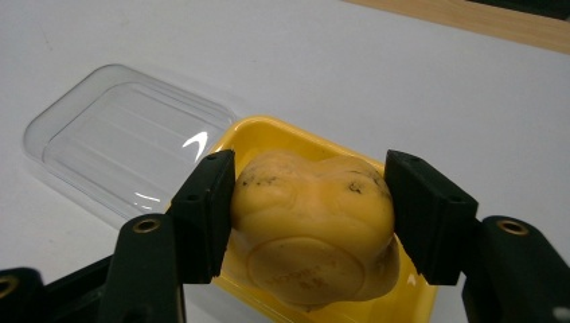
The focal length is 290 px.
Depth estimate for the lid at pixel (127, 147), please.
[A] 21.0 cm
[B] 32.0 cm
[A]

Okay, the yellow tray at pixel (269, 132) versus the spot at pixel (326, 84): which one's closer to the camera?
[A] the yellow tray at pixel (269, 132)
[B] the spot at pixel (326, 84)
[A]

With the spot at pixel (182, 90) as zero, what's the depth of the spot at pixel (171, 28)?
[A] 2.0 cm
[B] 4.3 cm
[B]

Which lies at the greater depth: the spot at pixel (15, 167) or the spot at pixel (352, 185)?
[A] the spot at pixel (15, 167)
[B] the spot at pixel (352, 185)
[A]

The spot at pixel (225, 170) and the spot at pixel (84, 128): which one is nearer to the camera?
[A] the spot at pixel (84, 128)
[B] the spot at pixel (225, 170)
[B]

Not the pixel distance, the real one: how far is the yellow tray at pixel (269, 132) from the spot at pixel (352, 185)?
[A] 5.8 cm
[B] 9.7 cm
[B]

